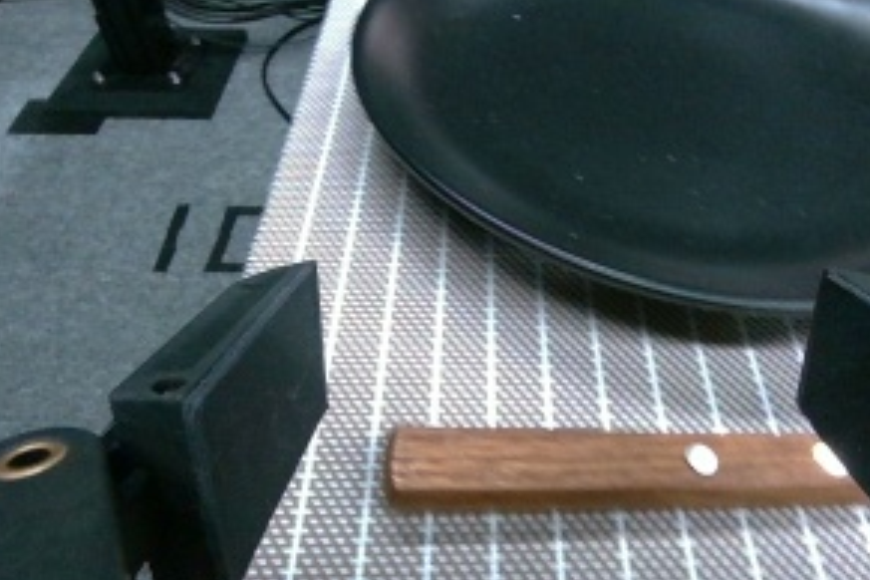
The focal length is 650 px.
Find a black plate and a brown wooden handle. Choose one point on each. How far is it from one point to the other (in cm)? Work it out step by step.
Black plate: at (689, 97), depth ≈ 21.8 cm
Brown wooden handle: at (506, 470), depth ≈ 12.3 cm
Gap in the image plane ≈ 11.6 cm
Depth gap = 21.8 − 12.3 = 9.5 cm
Straight-line distance = √(gap in the image plane² + depth gap²) = √(11.6² + 9.5²) = 15.0 cm
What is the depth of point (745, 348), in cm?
16.0
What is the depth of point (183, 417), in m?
0.063
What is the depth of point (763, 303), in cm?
13.7
